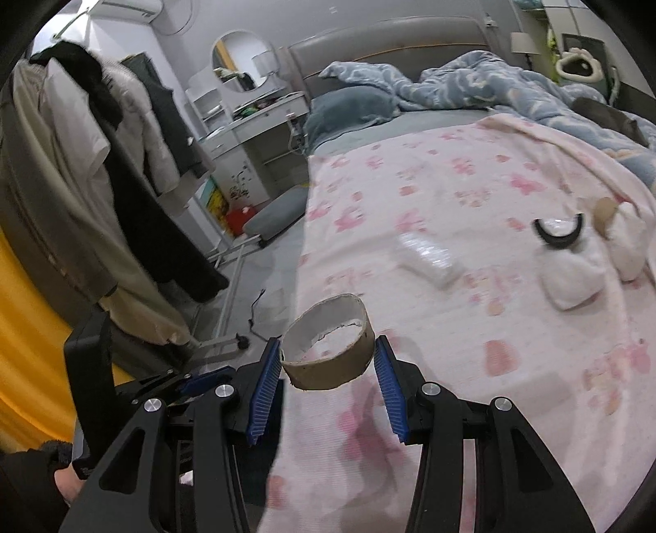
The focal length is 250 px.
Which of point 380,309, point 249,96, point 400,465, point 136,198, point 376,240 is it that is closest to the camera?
point 400,465

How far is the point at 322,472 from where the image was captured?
13.4cm

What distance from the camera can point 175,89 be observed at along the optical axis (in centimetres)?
119.3

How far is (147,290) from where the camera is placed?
0.52m

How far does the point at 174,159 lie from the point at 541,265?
1.19 meters

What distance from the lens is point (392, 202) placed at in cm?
34.4

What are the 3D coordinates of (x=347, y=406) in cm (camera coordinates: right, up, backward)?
(1.4, -9.6, -16.7)

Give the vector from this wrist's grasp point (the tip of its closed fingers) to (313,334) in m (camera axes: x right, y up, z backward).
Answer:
(-0.009, 0.004, -0.010)

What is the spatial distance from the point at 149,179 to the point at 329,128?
0.79m

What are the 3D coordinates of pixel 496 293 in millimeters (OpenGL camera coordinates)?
(144, -15, -180)

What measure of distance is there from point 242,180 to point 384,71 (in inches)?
44.67

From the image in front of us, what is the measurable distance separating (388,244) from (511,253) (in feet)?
0.46

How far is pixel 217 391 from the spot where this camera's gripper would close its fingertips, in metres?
0.07

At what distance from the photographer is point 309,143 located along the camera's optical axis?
934mm

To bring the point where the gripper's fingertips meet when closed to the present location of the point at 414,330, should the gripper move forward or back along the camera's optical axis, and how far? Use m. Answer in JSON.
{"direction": "forward", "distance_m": 0.061}

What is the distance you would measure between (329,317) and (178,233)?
57.0cm

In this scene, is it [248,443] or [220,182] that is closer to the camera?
[248,443]

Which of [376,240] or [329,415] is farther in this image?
[376,240]

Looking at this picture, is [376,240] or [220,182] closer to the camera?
[376,240]

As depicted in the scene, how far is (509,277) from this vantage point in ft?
0.60

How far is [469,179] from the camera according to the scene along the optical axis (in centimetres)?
31.8

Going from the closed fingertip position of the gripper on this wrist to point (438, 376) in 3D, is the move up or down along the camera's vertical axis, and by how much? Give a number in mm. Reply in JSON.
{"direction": "down", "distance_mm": 34}

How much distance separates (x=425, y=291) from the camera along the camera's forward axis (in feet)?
0.70

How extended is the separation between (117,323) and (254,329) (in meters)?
0.52

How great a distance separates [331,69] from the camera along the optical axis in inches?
41.01

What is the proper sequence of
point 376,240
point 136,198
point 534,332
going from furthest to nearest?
point 136,198 → point 376,240 → point 534,332

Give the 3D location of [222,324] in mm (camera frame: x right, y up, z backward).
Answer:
(-441, -206, -988)
